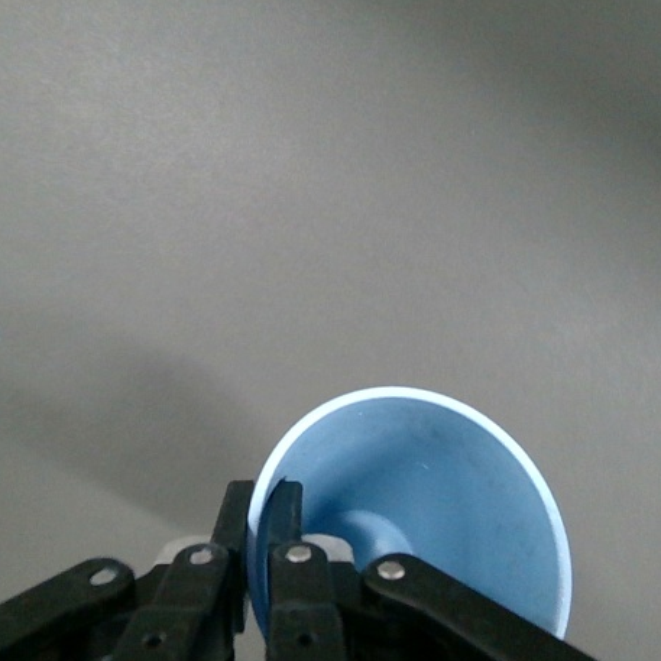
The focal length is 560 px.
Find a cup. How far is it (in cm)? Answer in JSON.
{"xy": [425, 524], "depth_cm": 20.1}
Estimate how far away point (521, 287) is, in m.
0.325
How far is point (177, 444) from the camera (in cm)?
32.3
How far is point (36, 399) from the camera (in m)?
0.324
